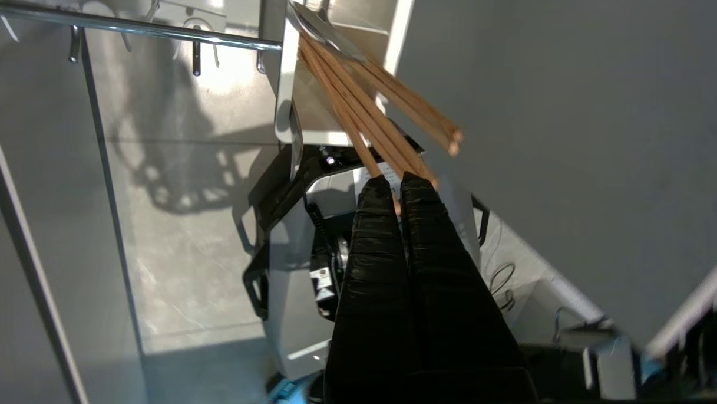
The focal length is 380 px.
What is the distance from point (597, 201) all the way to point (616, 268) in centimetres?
3.7

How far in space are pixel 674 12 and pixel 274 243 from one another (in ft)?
2.260

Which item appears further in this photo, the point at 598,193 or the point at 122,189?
the point at 122,189

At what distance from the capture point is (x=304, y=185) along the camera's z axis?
2.322 feet

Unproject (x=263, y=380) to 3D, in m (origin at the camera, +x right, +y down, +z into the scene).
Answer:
(-0.366, 0.678, 1.438)

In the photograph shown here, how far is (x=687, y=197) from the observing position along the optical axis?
17.2cm

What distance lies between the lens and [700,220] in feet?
0.551

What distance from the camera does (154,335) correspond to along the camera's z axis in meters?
1.111

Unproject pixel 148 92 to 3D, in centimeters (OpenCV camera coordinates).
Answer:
(-39.6, -20.6, 72.2)

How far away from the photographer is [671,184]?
17.8cm

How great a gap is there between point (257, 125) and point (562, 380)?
0.738 meters

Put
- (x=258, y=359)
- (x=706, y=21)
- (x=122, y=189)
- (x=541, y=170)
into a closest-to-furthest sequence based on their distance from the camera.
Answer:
(x=706, y=21) → (x=541, y=170) → (x=122, y=189) → (x=258, y=359)

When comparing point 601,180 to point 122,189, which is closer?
point 601,180

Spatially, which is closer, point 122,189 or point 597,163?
point 597,163

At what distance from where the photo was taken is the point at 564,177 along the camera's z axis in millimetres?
229

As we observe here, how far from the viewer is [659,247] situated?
0.183 metres

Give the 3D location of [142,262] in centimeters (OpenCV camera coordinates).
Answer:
(-55.0, 15.4, 96.8)

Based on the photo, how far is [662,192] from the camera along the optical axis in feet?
0.595

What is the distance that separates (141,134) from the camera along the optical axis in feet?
2.566

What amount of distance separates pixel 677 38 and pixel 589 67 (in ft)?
0.135

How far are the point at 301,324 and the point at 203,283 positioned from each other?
1.170 ft

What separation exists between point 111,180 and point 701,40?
37.14 inches

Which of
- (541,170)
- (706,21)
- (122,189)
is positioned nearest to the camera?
(706,21)
